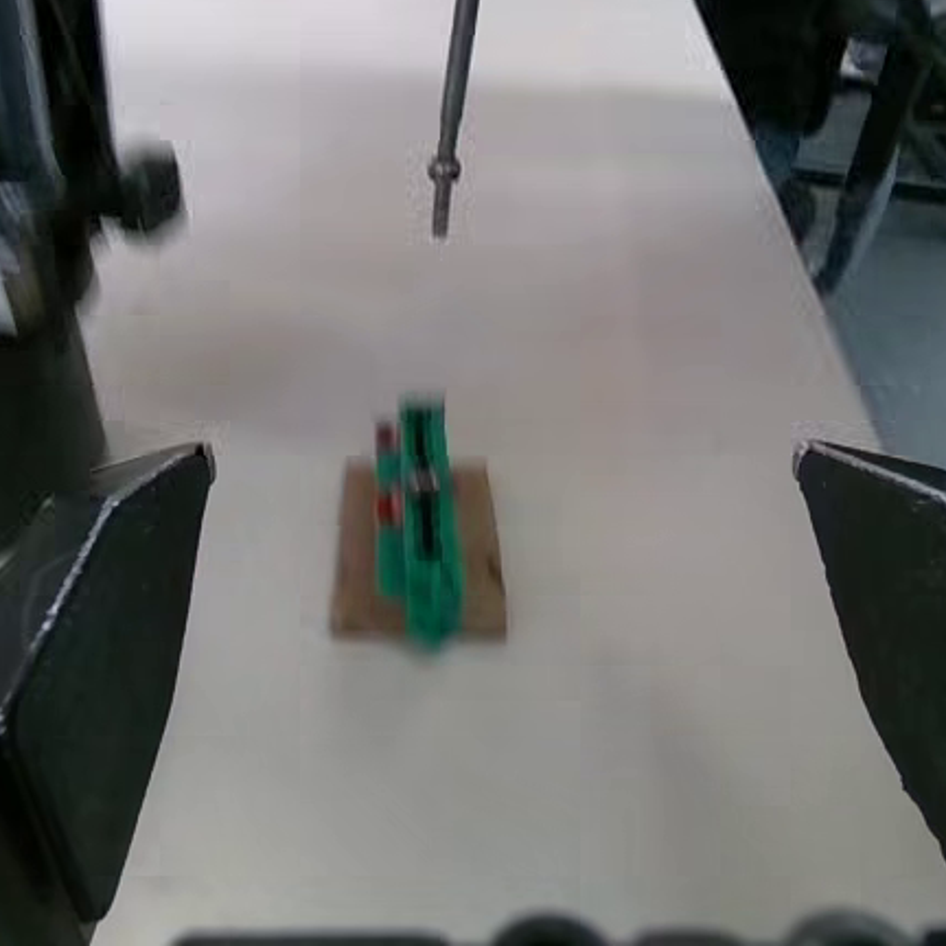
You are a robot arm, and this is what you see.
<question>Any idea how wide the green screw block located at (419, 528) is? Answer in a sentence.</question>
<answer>That'd be about 1.3 centimeters.</answer>
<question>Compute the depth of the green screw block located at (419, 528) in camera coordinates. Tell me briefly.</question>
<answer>Roughly 14.0 centimeters.</answer>
